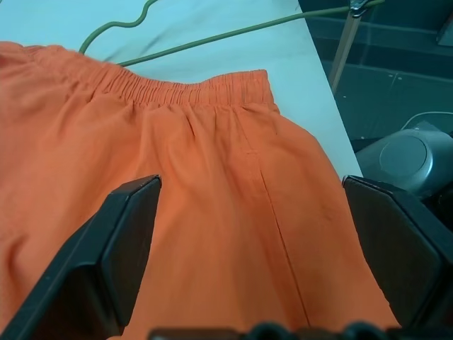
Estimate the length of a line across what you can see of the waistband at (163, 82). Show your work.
Physical span ≈ 19.1 cm
Endpoints: (46, 68), (272, 95)
Span in pixels = √((272 - 46)² + (95 - 68)²) = 228 px
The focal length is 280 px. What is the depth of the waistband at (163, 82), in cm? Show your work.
Distance = focal length × physical span / span in pixels = 280 × 19.1 / 228 = 23.5 cm
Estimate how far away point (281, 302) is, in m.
0.149
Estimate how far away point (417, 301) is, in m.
0.066
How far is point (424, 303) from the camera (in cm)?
6.4
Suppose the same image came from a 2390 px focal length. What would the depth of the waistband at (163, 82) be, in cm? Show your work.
Distance = focal length × physical span / span in pixels = 2390 × 19.1 / 228 = 200.2 cm
